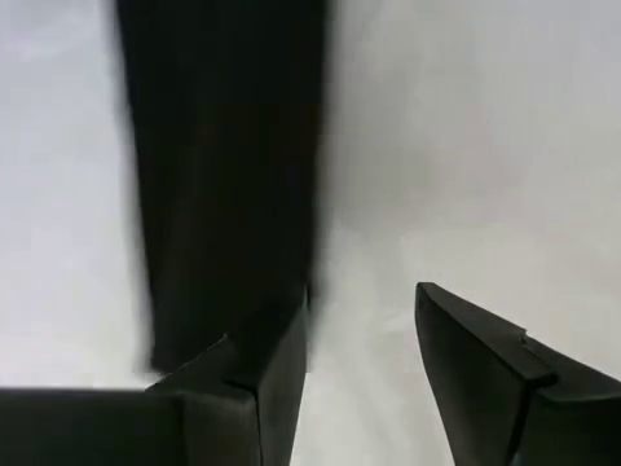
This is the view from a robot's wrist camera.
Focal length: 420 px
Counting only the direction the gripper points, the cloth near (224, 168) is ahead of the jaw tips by 0.097 m.
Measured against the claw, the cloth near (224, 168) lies left.
